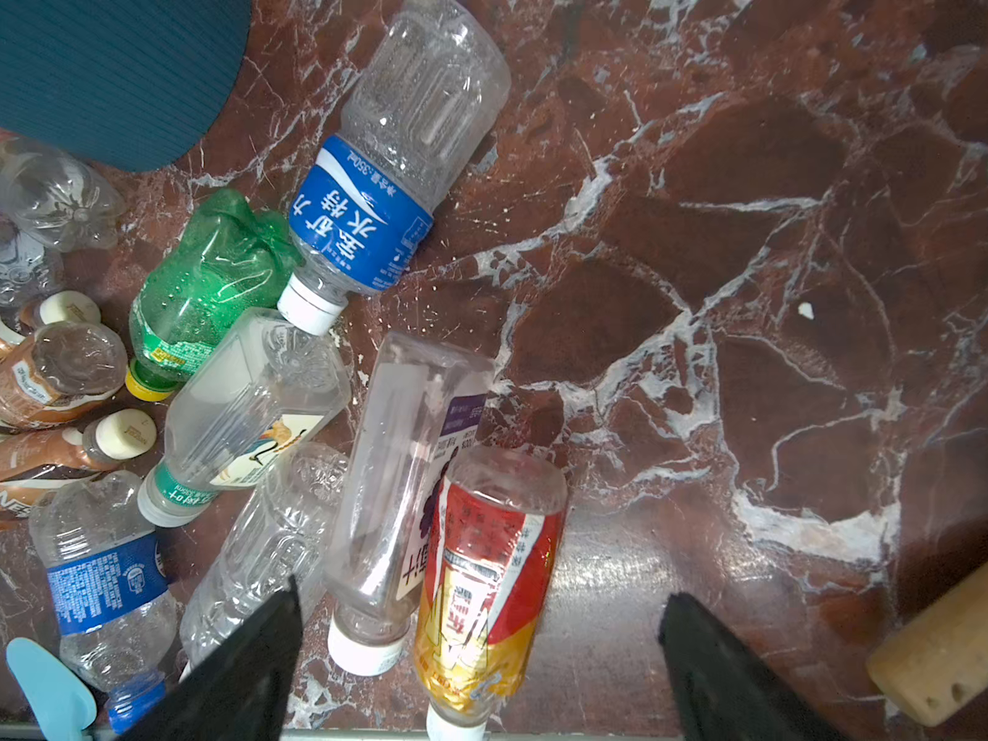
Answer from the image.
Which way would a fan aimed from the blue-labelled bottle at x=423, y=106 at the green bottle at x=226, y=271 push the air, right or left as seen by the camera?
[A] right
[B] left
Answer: [B]
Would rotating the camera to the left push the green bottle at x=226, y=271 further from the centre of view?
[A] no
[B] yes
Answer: [A]
